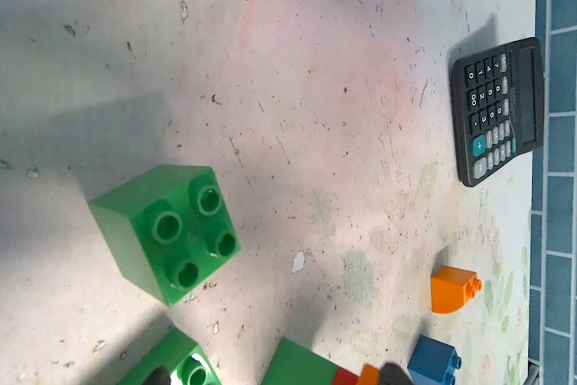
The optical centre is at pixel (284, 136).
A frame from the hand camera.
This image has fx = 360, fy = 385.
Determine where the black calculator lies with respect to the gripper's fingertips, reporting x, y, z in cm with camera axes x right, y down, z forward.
(22.7, -13.2, 27.4)
